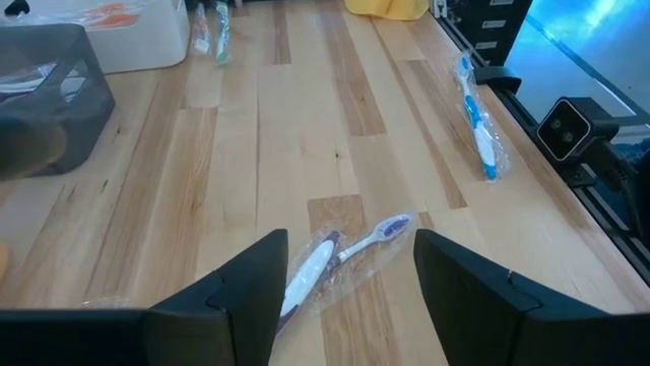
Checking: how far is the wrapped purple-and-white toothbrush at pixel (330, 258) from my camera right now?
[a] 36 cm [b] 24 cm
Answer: [b]
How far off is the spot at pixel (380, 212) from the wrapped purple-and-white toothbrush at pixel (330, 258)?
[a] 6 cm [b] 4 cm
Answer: [a]
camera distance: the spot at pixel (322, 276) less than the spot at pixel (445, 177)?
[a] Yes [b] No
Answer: [a]
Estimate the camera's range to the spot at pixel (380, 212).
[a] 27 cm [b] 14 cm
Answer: [a]
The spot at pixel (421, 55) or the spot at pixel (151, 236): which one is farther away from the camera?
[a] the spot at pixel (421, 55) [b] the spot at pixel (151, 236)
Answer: [a]
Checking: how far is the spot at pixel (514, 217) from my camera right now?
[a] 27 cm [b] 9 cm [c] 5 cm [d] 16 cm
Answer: [a]
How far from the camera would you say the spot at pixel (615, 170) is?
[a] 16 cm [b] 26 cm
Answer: [b]
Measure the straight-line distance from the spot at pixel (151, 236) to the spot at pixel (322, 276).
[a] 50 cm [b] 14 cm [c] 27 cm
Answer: [b]
